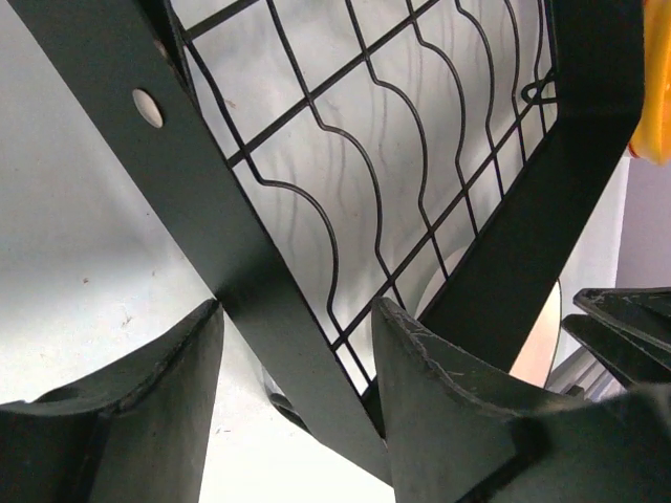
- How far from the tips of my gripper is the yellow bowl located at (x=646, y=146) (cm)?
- 28.8 centimetres
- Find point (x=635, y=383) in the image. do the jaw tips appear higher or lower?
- higher
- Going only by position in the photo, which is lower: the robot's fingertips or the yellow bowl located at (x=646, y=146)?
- the robot's fingertips
